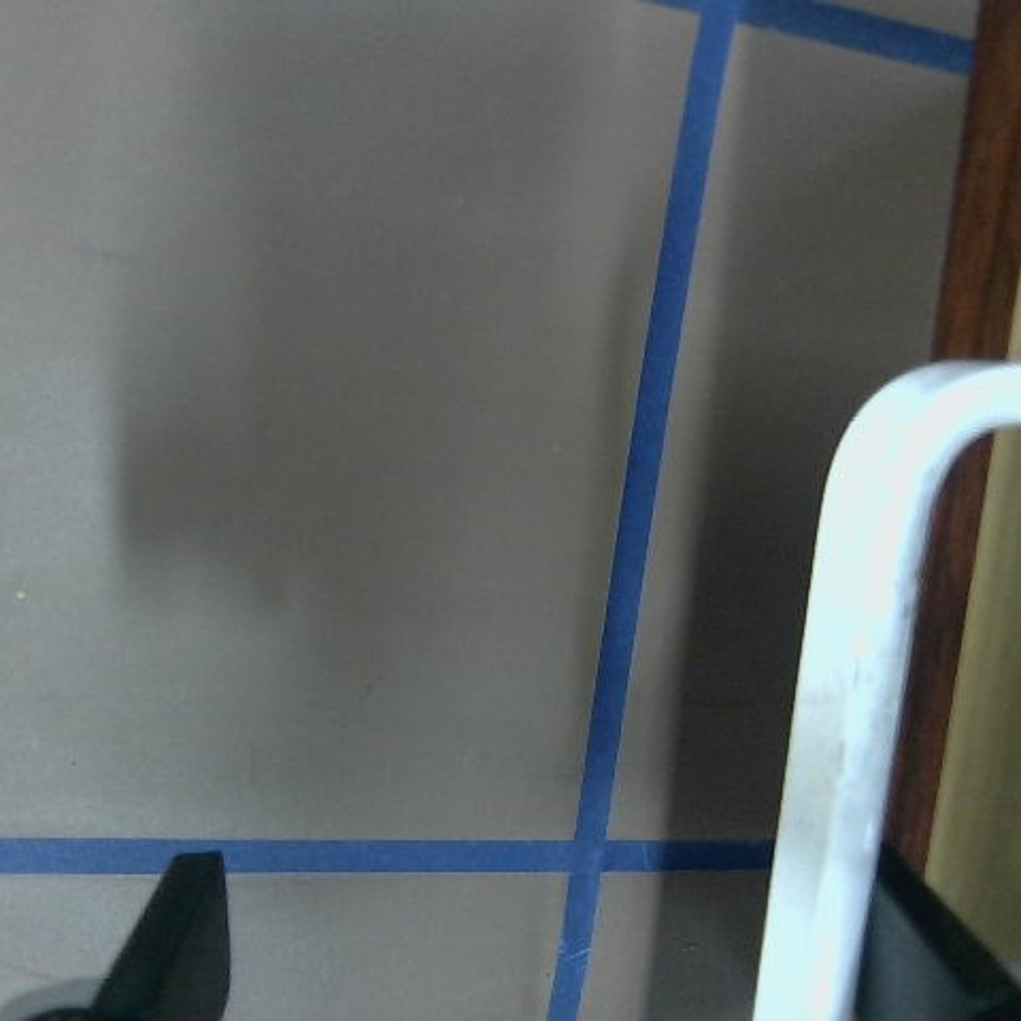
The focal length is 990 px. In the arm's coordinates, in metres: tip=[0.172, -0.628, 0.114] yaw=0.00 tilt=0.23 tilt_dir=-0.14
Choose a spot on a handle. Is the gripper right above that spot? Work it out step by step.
Handle: at (843, 639)
Spot straight below the gripper: (395, 665)
Offset right in the image ~ 0.035 m
Offset up in the image ~ 0.044 m
Image right, in the arm's axes = (cos(yaw), sin(yaw)) = (cos(0.00), sin(0.00)) = (1.000, 0.000)
Image up, in the arm's axes = (-sin(yaw), cos(yaw)) = (0.000, 1.000)
Move = offset right * image right + offset up * image up = 0.035 * (1.000, 0.000) + 0.044 * (0.000, 1.000) = (0.035, 0.044) m
Goal = tip + move = (0.172, -0.628) + (0.035, 0.044) = (0.207, -0.584) m
Length of the move = sqrt(0.035**2 + 0.044**2) = 0.056 m
Lined up (within 0.02 m)? 0.056 >= 0.02, so no
